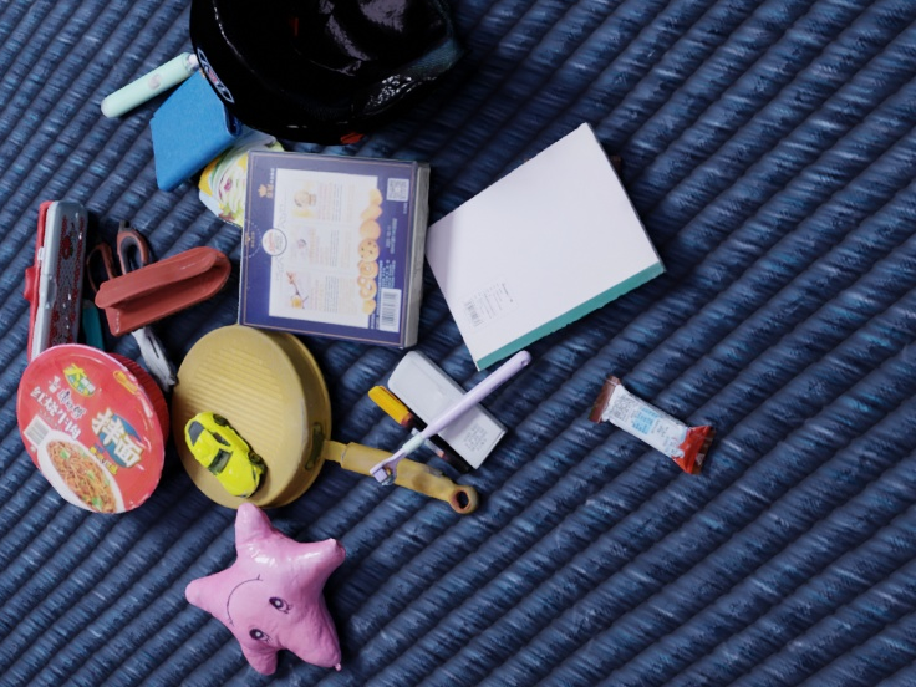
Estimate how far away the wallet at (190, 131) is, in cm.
122.9
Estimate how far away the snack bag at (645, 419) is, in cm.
99.2
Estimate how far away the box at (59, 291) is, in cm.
131.8
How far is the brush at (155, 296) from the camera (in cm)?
122.1
